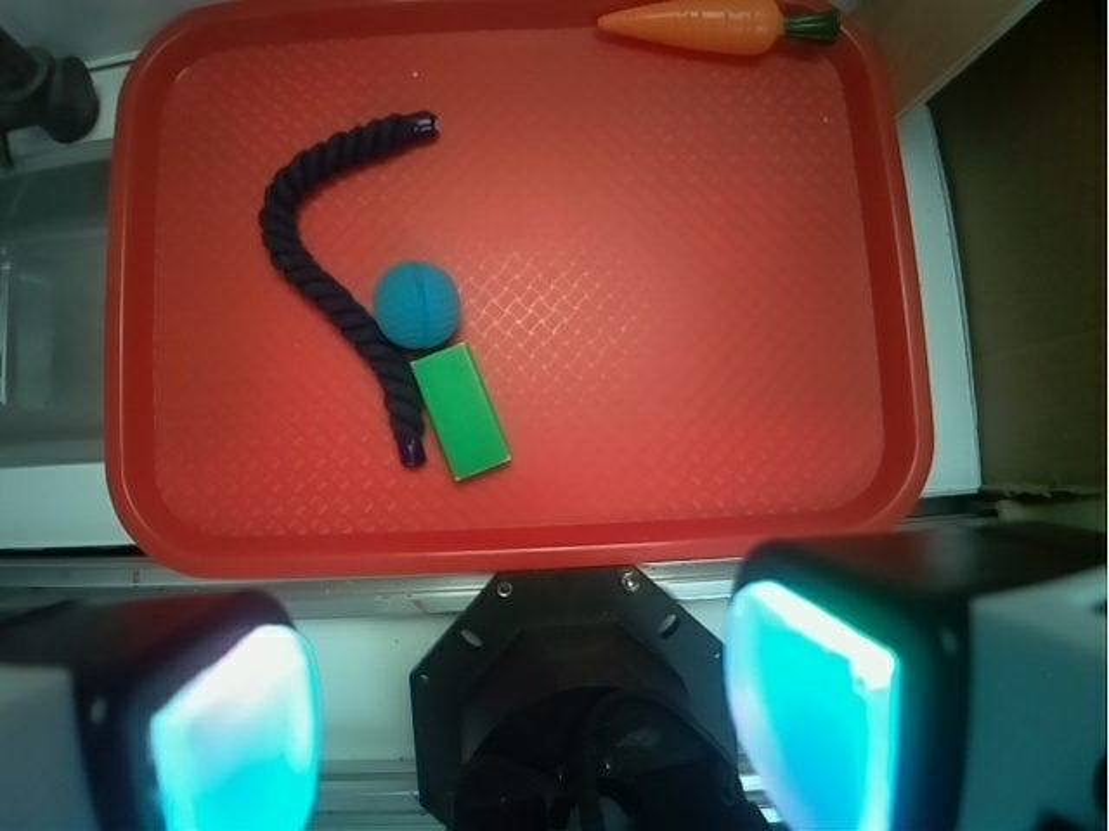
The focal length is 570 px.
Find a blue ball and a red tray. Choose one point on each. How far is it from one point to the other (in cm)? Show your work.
Blue ball: at (413, 295), depth ≈ 25.5 cm
Red tray: at (667, 229), depth ≈ 29.1 cm
Difference across the image ≈ 13.0 cm
Depth difference = 29.1 − 25.5 = 3.6 cm
Straight-line distance = √(difference across the image² + depth difference²) = √(13.0² + 3.6²) = 13.5 cm
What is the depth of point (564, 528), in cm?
27.8
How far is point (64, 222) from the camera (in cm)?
28.4
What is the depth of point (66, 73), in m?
0.271
